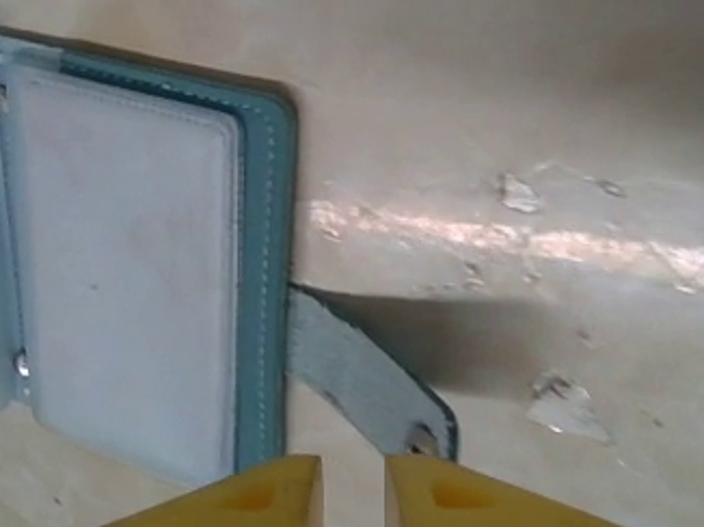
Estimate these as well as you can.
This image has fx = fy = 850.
The horizontal offset in the image from the tool tip to the card holder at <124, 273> is 5 cm left.
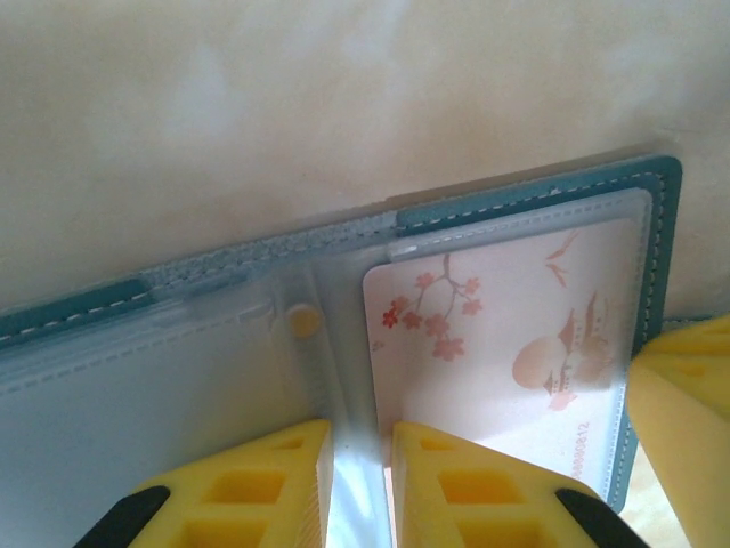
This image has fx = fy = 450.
The horizontal offset in the image from the tool tip to the teal-blue card holder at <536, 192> is 3 cm right.
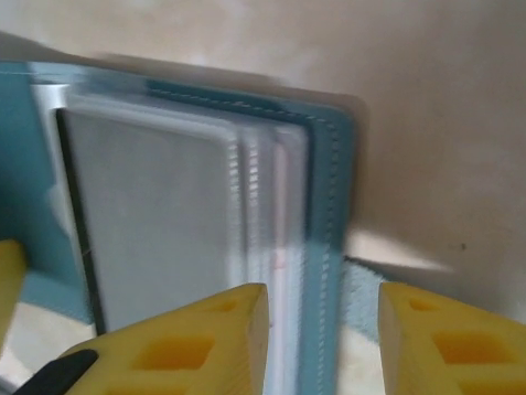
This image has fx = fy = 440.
The horizontal offset in the image from the tool tip to the pocketed credit card at <157, 223> is 4 cm left.
